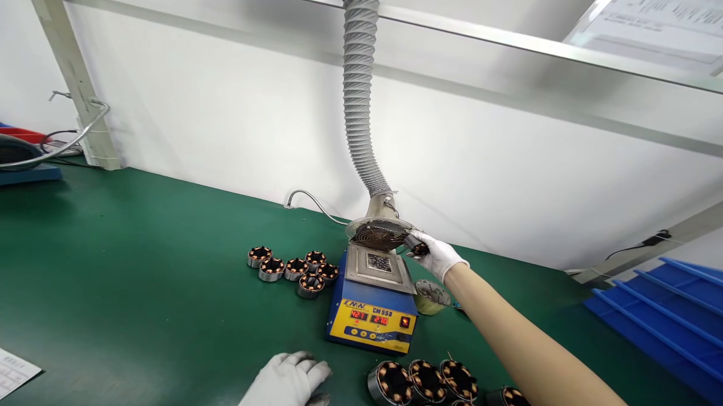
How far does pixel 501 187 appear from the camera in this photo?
743 millimetres

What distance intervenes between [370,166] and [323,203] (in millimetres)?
316

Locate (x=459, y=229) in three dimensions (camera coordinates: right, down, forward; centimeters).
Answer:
(39.0, 14.4, 83.6)

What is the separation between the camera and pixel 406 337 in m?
0.32

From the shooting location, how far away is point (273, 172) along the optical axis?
712 millimetres

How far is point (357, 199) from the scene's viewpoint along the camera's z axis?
0.76 m

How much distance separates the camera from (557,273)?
3.155ft

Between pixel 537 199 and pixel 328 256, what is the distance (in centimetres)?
77.0

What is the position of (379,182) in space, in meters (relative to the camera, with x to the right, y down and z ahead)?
(0.050, -0.082, 0.594)

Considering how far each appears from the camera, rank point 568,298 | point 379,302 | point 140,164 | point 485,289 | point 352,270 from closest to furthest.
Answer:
point 485,289
point 379,302
point 352,270
point 140,164
point 568,298

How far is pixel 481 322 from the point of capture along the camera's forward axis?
26.3cm

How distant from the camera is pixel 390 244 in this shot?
0.49 meters

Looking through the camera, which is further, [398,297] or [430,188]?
[430,188]

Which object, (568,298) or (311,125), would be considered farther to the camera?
(568,298)

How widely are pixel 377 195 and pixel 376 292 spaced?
1.108ft

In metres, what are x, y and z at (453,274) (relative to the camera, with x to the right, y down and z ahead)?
(0.139, 0.148, 0.311)

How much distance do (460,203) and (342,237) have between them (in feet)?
1.56

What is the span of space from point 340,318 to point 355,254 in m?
0.16

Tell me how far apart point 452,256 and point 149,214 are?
89.7 cm

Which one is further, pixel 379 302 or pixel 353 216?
pixel 353 216

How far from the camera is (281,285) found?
0.39 metres

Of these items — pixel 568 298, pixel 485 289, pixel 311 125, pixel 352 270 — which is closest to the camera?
pixel 485 289

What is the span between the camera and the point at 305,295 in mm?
369
